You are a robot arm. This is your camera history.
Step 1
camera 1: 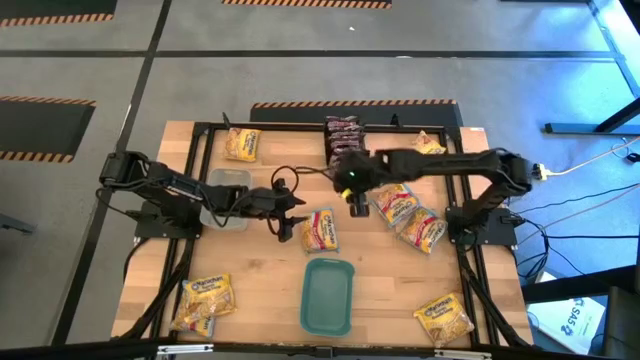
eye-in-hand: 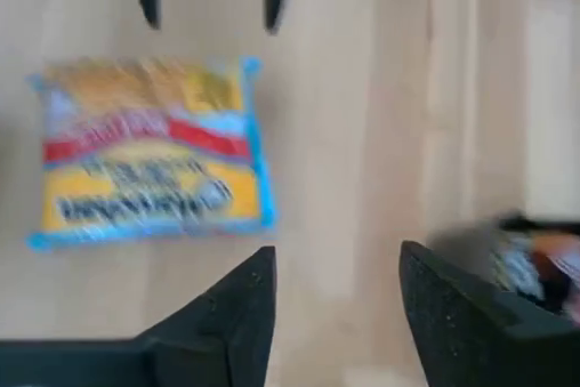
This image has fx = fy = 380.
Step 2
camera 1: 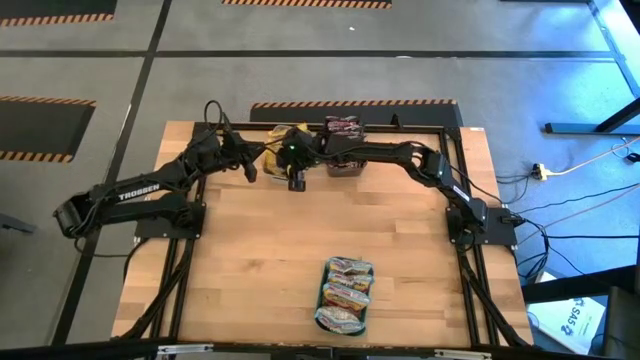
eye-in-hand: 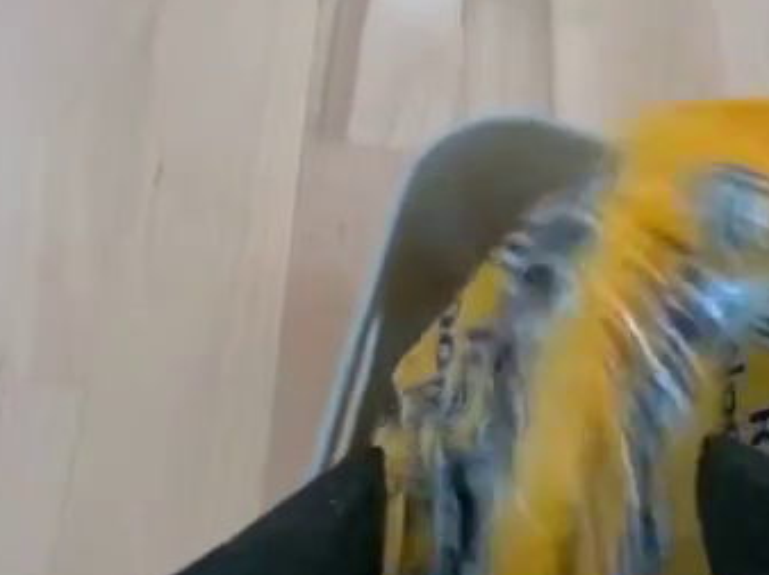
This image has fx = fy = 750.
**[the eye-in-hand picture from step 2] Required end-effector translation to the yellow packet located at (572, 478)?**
5 millimeters to the right, 6 millimeters up and 7 millimeters back, relative to the hand.

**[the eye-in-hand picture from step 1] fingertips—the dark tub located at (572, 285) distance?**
That's about 142 millimeters.

